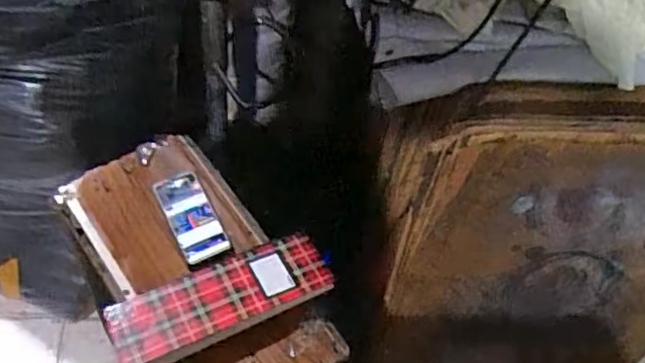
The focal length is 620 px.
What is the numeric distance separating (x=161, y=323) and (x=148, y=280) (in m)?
0.093

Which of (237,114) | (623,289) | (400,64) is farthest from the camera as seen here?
(237,114)

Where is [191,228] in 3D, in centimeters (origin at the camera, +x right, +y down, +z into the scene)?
(-20.6, 7.4, 95.7)

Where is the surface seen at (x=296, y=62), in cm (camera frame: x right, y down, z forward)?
(-7.2, -31.8, 168.9)

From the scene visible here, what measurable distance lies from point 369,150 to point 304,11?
14.78 inches

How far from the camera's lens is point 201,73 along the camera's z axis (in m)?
1.439

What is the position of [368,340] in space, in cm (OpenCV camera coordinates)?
(9.6, 33.5, 128.4)

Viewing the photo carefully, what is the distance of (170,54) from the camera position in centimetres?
136.9

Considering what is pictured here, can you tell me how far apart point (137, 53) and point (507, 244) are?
812mm

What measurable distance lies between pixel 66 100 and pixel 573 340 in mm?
1140

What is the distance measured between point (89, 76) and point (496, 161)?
2.594 feet

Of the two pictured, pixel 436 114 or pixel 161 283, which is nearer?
pixel 161 283

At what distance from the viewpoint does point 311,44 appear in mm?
1621

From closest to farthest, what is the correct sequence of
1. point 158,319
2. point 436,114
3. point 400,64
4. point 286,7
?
point 158,319
point 400,64
point 436,114
point 286,7

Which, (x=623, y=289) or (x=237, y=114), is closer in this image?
(x=623, y=289)

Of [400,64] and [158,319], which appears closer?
[158,319]

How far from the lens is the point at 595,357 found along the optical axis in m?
1.366

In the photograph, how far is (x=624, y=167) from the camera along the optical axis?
0.906 meters

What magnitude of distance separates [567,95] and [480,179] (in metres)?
0.170

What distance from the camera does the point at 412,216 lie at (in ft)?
3.363

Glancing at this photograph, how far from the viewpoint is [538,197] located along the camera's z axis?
37.17 inches

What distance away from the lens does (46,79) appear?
1.158 meters

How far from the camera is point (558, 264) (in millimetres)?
1079
